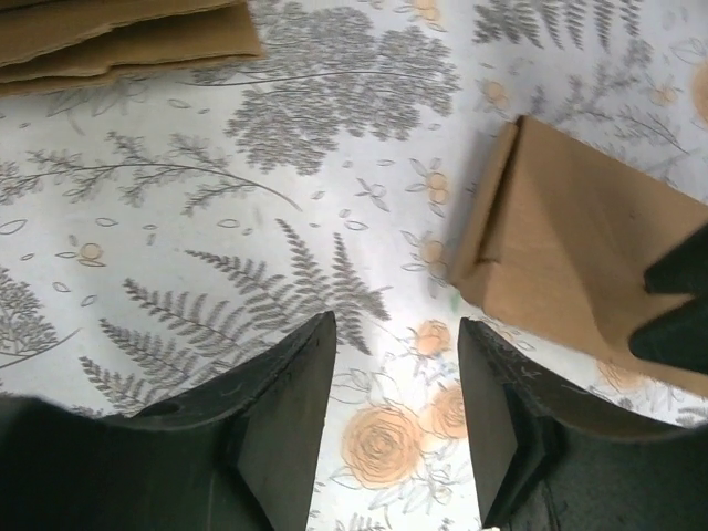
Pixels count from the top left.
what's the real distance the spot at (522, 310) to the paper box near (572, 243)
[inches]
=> 1.7
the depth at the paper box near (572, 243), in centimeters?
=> 20.8
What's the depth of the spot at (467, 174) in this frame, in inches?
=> 9.7
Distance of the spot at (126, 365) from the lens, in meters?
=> 0.218
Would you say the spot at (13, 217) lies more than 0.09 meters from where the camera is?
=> yes
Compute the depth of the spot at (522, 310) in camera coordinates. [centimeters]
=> 19.1
